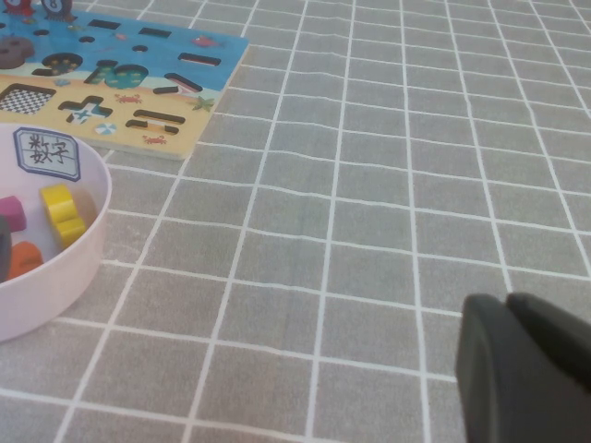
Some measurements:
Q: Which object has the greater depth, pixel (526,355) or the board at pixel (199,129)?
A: the board at pixel (199,129)
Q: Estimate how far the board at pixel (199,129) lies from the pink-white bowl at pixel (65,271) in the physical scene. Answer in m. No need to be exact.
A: around 0.17 m
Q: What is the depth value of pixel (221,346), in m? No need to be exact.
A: around 0.25 m
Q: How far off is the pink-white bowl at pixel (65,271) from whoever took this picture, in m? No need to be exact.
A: around 0.23 m
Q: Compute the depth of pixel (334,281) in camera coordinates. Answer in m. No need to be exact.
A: around 0.28 m
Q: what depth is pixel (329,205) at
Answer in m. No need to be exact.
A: around 0.33 m
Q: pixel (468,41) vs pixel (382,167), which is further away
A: pixel (468,41)
